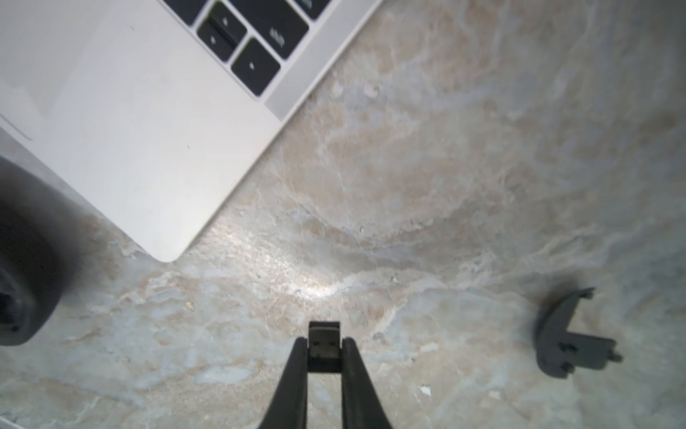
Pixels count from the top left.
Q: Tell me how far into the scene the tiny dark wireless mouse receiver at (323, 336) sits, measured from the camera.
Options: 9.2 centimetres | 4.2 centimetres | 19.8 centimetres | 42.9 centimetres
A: 9.2 centimetres
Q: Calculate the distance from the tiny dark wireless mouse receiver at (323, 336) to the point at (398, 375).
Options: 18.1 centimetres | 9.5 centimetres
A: 9.5 centimetres
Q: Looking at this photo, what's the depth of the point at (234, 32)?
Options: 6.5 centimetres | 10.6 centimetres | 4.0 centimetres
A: 10.6 centimetres
